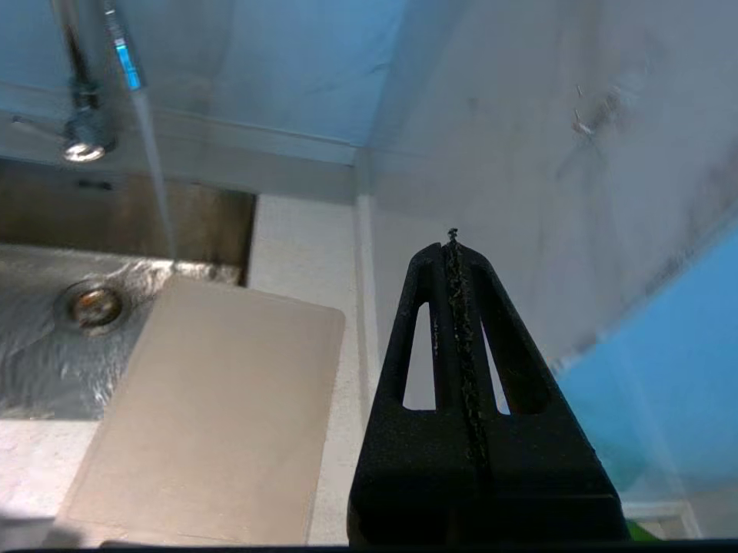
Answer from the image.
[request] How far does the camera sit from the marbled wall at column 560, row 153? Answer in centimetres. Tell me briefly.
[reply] 32.5 cm, roughly.
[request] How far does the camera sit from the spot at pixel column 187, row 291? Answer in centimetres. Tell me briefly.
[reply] 66.0 cm, roughly.
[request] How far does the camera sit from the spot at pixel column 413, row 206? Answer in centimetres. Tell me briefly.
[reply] 60.2 cm, roughly.
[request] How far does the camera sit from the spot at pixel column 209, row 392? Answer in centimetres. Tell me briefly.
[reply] 59.0 cm, roughly.
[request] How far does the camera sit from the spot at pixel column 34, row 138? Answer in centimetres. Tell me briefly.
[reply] 77.0 cm, roughly.
